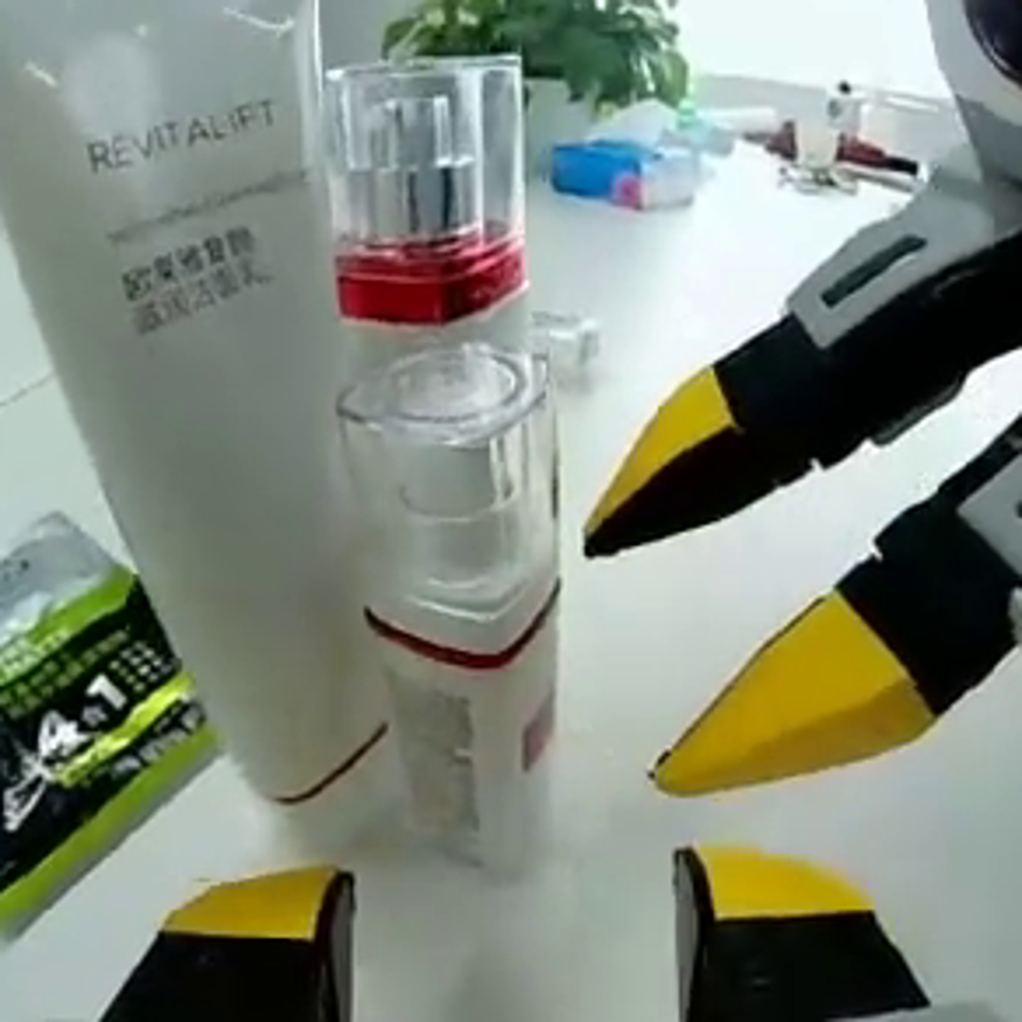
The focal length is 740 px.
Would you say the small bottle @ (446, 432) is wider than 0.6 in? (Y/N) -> Y
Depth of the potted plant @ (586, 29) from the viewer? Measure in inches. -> Approximately 30 in.
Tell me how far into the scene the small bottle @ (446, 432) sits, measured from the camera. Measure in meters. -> The camera is 0.10 m from the small bottle @ (446, 432).
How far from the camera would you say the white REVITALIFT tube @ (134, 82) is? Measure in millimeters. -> I'd estimate 73 mm.
